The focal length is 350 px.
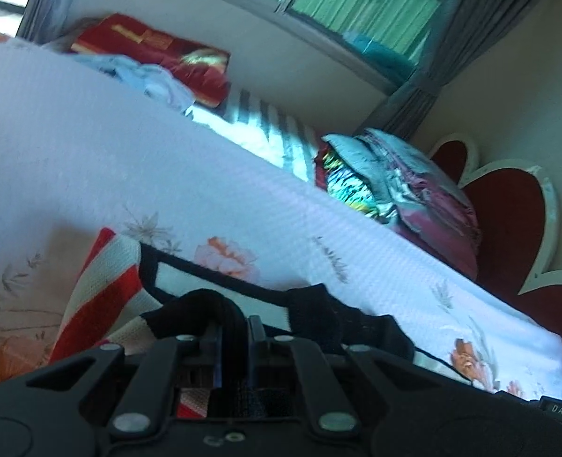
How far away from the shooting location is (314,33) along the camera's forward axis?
155.6cm

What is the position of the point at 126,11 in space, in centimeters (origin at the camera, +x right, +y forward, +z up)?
(-70.8, 132.8, 107.0)

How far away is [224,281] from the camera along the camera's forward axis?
255mm

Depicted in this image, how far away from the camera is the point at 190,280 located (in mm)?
231

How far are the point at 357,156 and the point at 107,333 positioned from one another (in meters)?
1.201

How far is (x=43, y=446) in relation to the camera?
0.042m

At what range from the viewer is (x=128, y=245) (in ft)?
0.635

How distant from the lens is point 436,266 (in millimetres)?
536

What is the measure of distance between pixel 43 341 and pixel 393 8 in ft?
8.593

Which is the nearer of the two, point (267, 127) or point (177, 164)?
point (177, 164)

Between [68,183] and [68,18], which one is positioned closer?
[68,183]

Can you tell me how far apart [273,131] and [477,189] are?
1.019 metres

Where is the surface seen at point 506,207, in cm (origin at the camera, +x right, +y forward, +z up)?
(101.1, 131.6, 9.9)

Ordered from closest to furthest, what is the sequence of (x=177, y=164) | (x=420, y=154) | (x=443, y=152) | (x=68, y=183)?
(x=68, y=183) → (x=177, y=164) → (x=420, y=154) → (x=443, y=152)

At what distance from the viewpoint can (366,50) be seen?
1.892 meters

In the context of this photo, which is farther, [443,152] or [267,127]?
[443,152]

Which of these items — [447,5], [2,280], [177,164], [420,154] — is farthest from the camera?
[447,5]

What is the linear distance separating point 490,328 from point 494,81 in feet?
5.624

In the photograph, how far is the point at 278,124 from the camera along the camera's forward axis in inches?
60.21

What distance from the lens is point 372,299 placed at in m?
0.362

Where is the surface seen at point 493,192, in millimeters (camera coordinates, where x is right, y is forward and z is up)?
(1003, 1408, 173)

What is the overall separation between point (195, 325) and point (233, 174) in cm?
25.6

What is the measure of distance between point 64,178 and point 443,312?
48.2 cm
